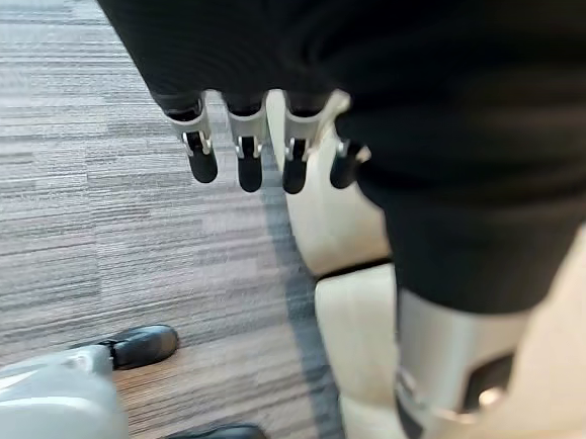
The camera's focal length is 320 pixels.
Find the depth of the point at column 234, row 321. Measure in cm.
58.5 centimeters
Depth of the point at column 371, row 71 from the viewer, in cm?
5.3 centimeters
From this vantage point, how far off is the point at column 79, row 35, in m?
0.667 meters
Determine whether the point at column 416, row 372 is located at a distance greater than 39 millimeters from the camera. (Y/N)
Y
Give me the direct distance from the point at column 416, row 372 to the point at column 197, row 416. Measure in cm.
56.7 centimeters
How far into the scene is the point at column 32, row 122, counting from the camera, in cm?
59.8 centimeters
